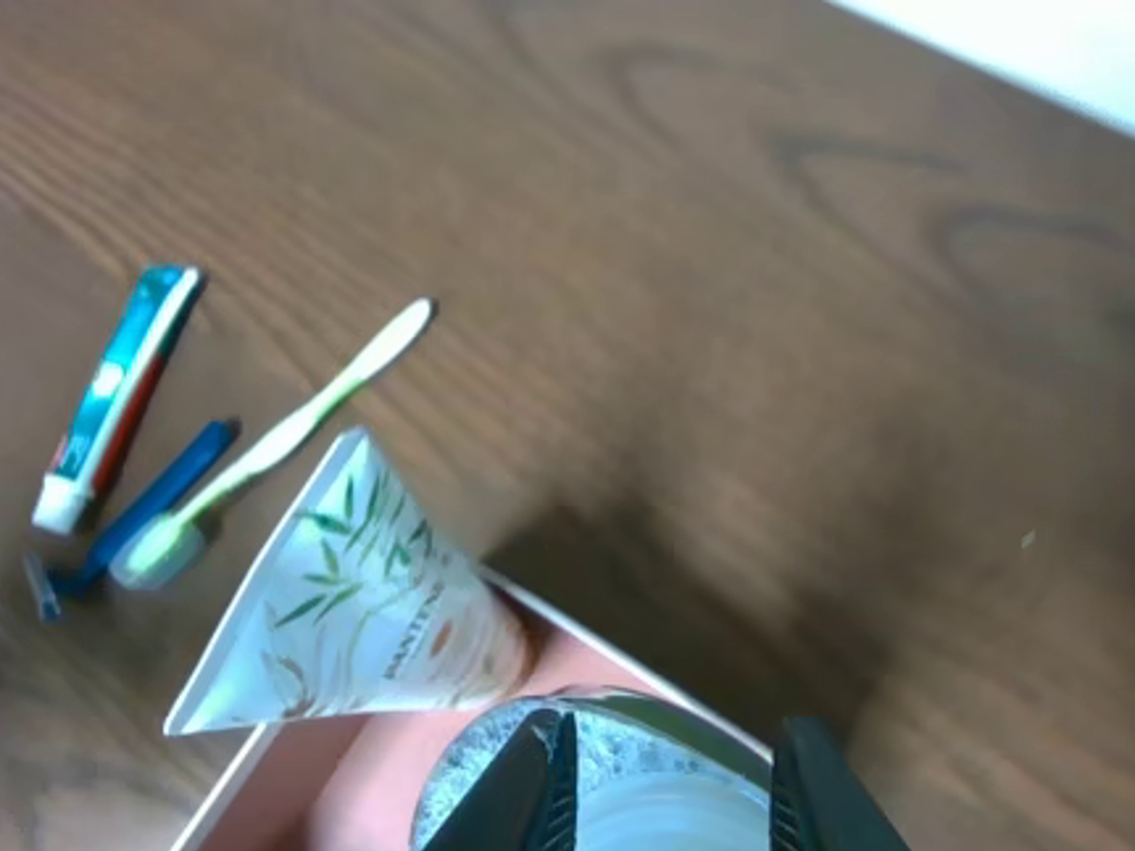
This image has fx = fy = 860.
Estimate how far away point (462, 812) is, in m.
0.07
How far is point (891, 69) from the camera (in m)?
0.47
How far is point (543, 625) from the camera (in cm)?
39.1
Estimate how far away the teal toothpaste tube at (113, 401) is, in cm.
43.3
